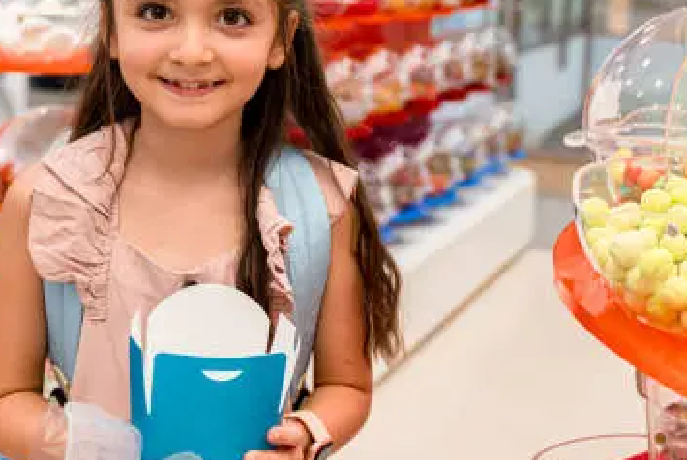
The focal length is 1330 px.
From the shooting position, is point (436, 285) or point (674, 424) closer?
point (674, 424)

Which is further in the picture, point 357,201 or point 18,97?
point 18,97

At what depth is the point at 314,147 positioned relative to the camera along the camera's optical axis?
1.88 m

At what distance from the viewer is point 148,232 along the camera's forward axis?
5.63 ft

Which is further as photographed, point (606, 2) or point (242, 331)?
point (606, 2)

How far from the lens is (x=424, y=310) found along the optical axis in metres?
5.68

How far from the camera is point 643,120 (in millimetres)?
2224

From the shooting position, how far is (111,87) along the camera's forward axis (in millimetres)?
1810

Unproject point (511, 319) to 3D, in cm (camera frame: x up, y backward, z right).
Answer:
(-41, -610, 78)

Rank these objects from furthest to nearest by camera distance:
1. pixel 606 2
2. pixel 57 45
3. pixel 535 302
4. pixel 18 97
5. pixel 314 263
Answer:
pixel 606 2 > pixel 535 302 > pixel 18 97 > pixel 57 45 > pixel 314 263

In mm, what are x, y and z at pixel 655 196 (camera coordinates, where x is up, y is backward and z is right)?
(39, -1522, 359)

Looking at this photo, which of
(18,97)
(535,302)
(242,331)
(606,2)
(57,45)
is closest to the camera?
(242,331)

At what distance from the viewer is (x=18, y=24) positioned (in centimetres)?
347

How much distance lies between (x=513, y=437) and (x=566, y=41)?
19.2 ft

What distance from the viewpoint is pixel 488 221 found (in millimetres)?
6627

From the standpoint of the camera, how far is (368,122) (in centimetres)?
573

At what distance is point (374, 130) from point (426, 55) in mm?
584

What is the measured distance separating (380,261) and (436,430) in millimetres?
2950

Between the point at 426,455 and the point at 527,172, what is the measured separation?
3435 mm

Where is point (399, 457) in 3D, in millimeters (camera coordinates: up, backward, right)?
(-752, -4385, 186)

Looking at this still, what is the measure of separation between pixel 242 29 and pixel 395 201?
14.2ft

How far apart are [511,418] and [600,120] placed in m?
2.67

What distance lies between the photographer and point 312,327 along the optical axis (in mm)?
1759
